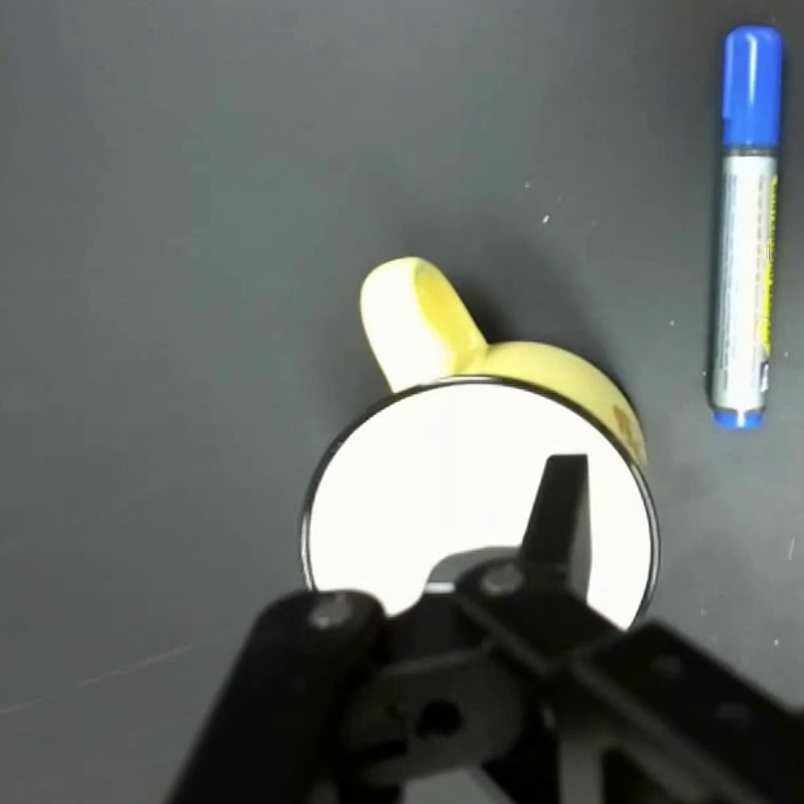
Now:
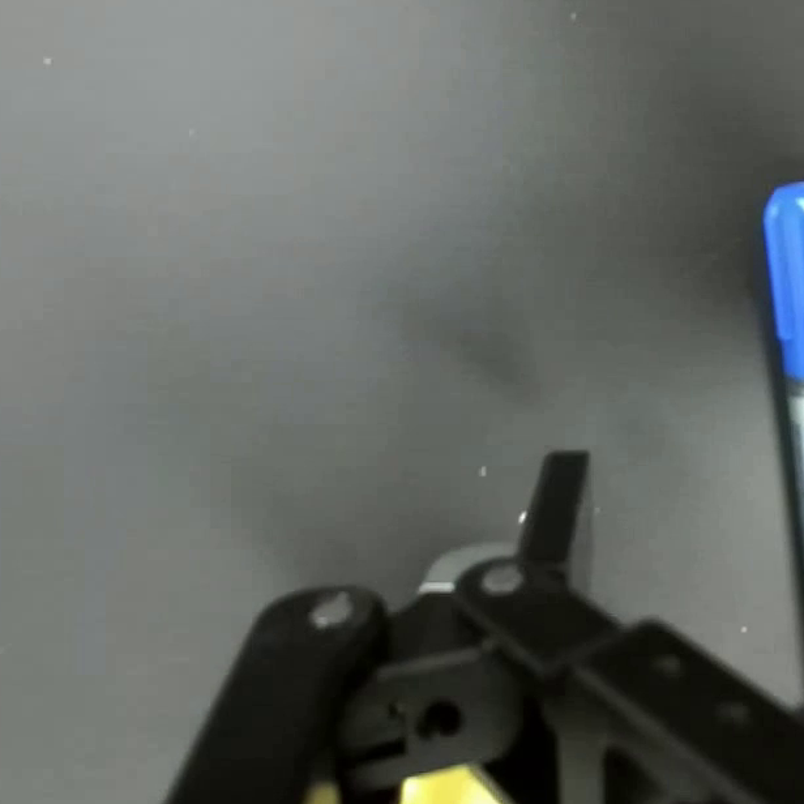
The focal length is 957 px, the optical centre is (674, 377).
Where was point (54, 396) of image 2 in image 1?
[271, 80]
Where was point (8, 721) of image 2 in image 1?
[184, 295]
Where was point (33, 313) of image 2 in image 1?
[272, 25]
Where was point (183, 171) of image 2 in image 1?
out of view
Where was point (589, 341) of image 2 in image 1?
[608, 108]
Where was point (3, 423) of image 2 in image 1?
[235, 92]
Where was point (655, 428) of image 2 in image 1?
[638, 173]
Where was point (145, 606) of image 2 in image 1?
[293, 232]
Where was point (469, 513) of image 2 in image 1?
[512, 207]
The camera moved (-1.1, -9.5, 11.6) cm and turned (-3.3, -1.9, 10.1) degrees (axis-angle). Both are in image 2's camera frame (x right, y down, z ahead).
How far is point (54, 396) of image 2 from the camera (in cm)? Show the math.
Same point in image 1: (271, 80)
Lens distortion: small
Corrected for the turn = (271, 80) rotated by (3.3, 1.9, -10.1) degrees = (251, 97)
Parallax in y = 97 - 396 = -299 px
Pixels from centre = 97 - 377 = -280 px
Depth = (focal length * move down - pixels from centre * move ahead) / parallax = (957 * (-9.5) - (-280) * 11.6) / (-299) = (-9091.5 - (-3248)) / (-299) = -5843.5 / (-299) = 19.5 cm
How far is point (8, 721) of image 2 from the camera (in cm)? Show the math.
Same point in image 1: (184, 295)
Lens distortion: small
Corrected for the turn = (184, 295) rotated by (3.3, 1.9, -10.1) degrees = (210, 325)
Parallax in y = 325 - 721 = -396 px
Pixels from centre = 325 - 377 = -52 px
Depth = (focal length * move down - pixels from centre * move ahead) / parallax = (957 * (-9.5) - (-52) * 11.6) / (-396) = (-9091.5 - (-603.2)) / (-396) = -8488.3 / (-396) = 21.4 cm
